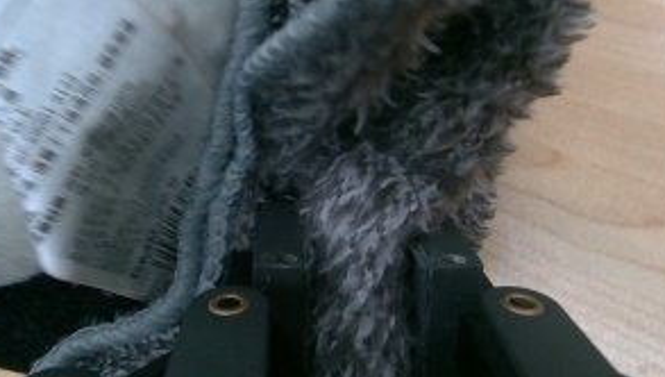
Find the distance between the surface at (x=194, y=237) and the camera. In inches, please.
4 in, roughly.
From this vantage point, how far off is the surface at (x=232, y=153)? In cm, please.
It's roughly 9 cm from the lens.
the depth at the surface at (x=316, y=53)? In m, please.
Approximately 0.08 m.
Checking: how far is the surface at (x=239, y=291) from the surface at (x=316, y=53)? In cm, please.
About 4 cm, straight-line.
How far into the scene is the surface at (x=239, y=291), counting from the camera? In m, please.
Depth: 0.07 m.
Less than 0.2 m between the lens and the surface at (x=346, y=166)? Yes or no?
Yes.
